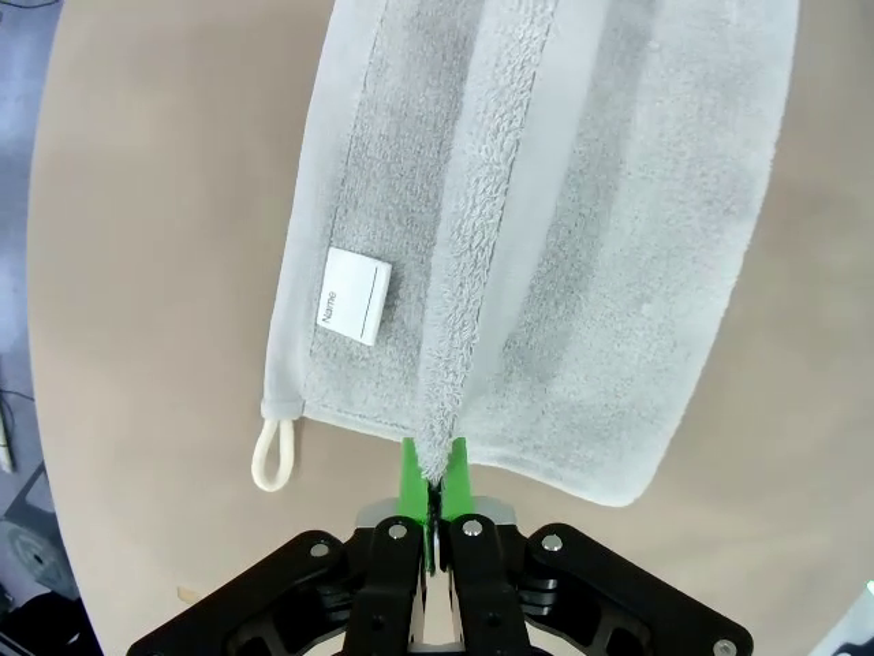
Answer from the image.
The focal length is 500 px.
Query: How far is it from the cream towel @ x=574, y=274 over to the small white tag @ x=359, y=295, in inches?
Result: about 3in
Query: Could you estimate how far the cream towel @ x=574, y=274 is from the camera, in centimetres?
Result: about 18cm
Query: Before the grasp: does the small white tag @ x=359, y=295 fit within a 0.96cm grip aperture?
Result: no
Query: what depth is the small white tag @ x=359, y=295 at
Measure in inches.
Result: about 7in
